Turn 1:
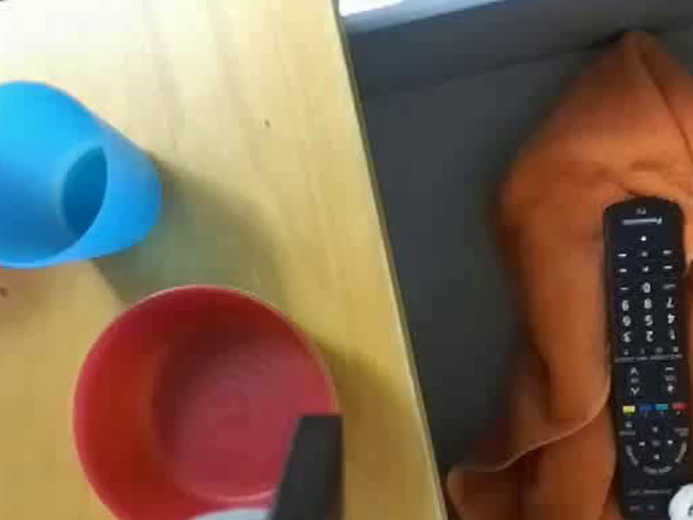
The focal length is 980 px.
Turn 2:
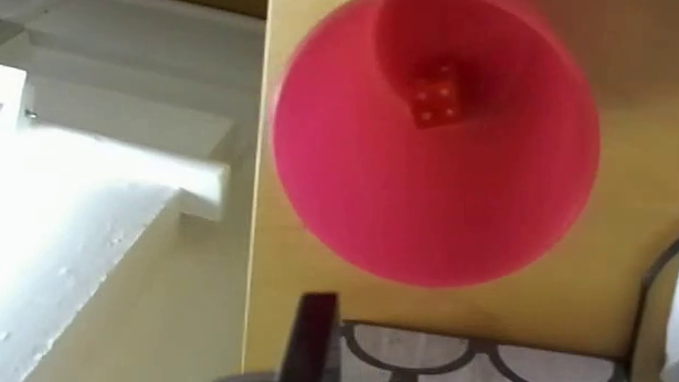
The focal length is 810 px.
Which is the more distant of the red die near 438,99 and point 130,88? Point 130,88
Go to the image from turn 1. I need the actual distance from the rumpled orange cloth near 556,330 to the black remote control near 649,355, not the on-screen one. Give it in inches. Approx. 2.5 in
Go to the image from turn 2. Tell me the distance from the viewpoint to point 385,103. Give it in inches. Approx. 10.3 in
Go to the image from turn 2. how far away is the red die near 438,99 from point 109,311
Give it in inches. Approx. 13.6 in
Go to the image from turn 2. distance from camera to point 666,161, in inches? Approx. 10.5 in
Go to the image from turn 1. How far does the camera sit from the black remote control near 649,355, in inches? Approx. 24.8 in
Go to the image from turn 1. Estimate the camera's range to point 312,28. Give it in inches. Approx. 19.1 in
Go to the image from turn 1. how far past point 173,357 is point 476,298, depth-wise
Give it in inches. Approx. 8.3 in
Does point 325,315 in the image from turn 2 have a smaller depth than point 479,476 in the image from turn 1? Yes
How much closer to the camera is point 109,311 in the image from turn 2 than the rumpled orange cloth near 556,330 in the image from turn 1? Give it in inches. 4.2 in
